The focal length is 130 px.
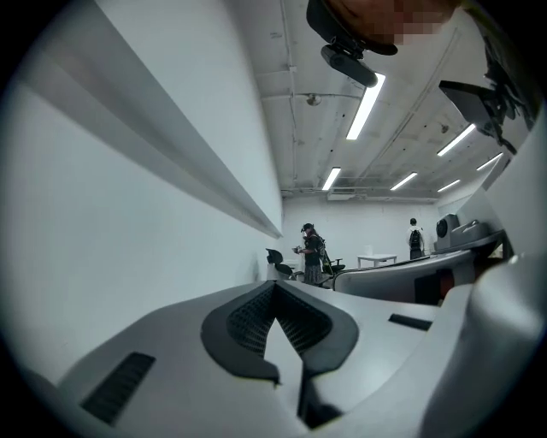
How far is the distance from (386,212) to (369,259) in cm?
375.7

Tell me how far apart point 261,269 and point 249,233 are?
0.767m

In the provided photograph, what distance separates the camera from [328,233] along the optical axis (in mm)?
4815

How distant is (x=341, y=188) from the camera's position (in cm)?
419.5

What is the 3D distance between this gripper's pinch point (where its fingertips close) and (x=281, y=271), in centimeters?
144.8

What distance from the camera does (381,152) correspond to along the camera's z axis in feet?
8.804

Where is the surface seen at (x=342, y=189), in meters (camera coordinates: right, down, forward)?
(2.564, -1.132, 4.459)

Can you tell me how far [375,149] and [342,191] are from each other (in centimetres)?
196.9

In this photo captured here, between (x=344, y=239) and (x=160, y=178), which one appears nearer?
(x=160, y=178)

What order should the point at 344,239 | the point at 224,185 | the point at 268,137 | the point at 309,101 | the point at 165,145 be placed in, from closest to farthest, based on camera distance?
the point at 165,145 → the point at 224,185 → the point at 309,101 → the point at 268,137 → the point at 344,239

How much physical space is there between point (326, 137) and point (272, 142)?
120.3cm

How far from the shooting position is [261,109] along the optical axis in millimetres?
1503

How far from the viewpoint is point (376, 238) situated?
444.7 cm

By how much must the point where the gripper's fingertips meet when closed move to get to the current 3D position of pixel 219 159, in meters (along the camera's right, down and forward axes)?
(-0.267, -0.336, 0.438)

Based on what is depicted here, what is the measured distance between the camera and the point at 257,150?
1.300 m

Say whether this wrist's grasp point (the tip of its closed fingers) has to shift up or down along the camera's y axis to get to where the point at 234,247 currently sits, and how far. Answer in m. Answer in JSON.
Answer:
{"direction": "down", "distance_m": 0.185}

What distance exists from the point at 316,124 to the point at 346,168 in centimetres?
204.9

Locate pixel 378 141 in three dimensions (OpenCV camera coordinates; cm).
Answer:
(258.9, -194.4, 239.8)

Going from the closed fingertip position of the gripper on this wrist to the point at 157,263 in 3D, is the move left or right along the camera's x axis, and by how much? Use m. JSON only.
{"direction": "left", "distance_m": 0.434}

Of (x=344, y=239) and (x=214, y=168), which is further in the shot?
(x=344, y=239)

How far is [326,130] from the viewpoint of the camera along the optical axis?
227.1 cm

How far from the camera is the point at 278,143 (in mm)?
2489

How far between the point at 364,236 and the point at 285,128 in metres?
4.839

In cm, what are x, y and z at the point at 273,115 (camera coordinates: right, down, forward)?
(-1.9, -176.6, 184.8)

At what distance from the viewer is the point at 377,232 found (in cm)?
448.5

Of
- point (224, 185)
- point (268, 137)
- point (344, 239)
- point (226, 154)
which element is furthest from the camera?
point (344, 239)

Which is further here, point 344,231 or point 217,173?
point 344,231
